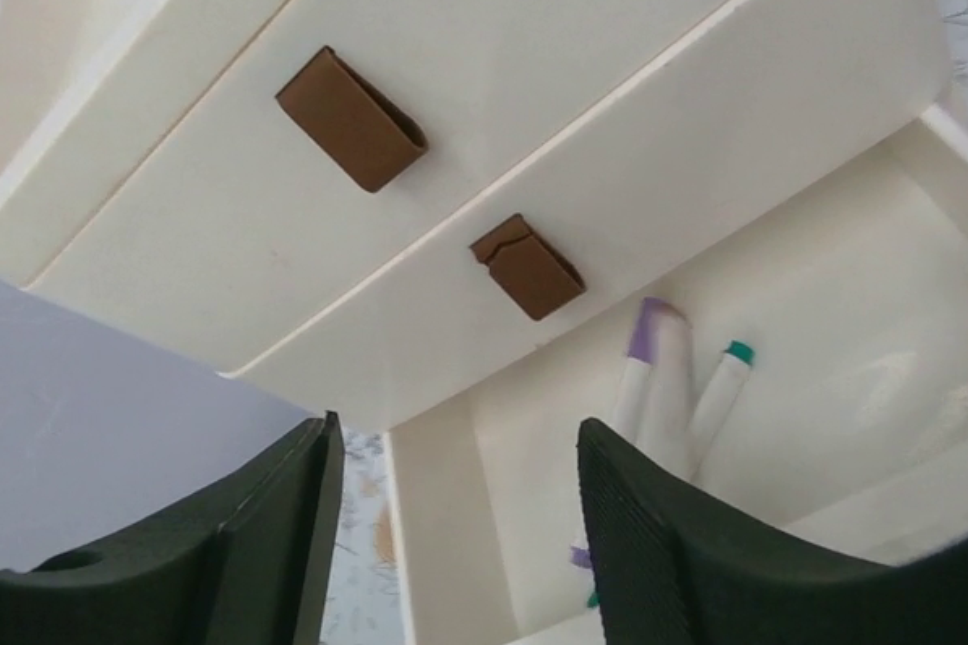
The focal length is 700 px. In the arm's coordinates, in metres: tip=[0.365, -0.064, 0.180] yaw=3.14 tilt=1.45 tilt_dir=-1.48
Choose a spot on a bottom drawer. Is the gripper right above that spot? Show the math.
Bottom drawer: at (938, 320)
Going straight down, the gripper lands at: (736, 566)
Error right in the picture ≈ 0.090 m
Error up in the picture ≈ 0.071 m
Picture right, in the arm's axes = (cos(yaw), sin(yaw)) = (cos(3.14), sin(3.14)) = (-1.000, 0.002)
Picture up, in the arm's axes = (-sin(yaw), cos(yaw)) = (-0.002, -1.000)
Move = error right * picture right + error up * picture up = 0.090 * (-1.000, 0.002) + 0.071 * (-0.002, -1.000) = (-0.090, -0.071) m
Target = tip + move = (0.365, -0.064) + (-0.090, -0.071) = (0.275, -0.135) m
Length of the move = sqrt((-0.090)^2 + (-0.071)^2) = 0.115 m
Lined up (within 0.02 m)? 0.115 >= 0.02, so no
